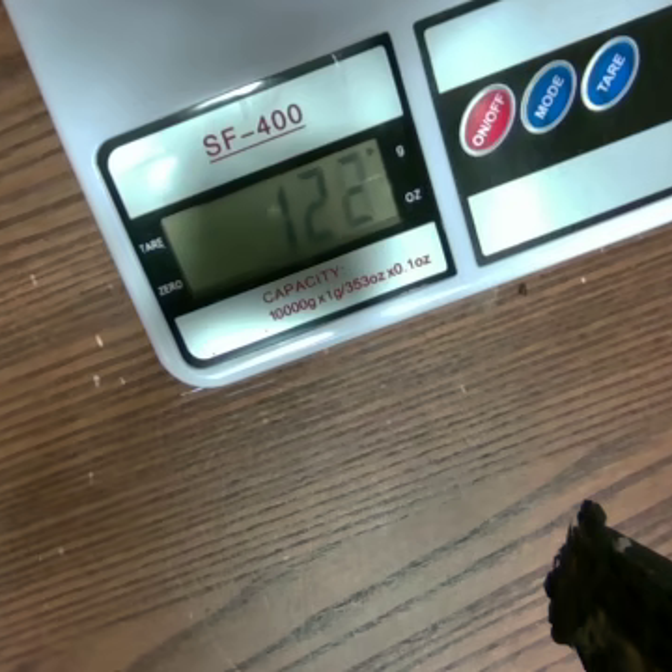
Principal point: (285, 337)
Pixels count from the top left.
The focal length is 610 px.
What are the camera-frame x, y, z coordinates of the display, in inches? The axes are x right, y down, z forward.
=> (-0.3, -0.9, 5.5)
